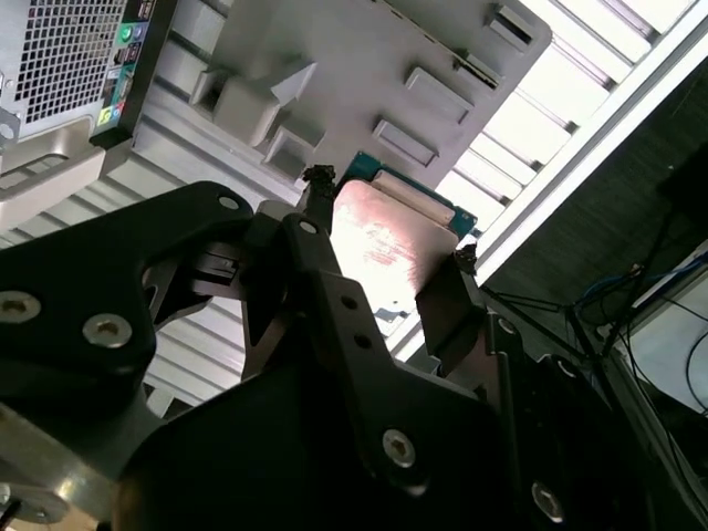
| the spot at <328, 253> camera depth | 10.3cm. |
| further back: the spot at <332, 202> or the spot at <316, 21> | The spot at <316, 21>. |
| the spot at <481, 97>-the spot at <621, 238> closer to camera | The spot at <481, 97>. |
| larger camera distance the spot at <124, 319> or the spot at <655, 357> | The spot at <655, 357>. |
| d(the spot at <655, 357>, the spot at <124, 319>) | 160.3cm. |
| estimated 3D distance, the spot at <481, 97> to the spot at <621, 238> | 117.6cm. |
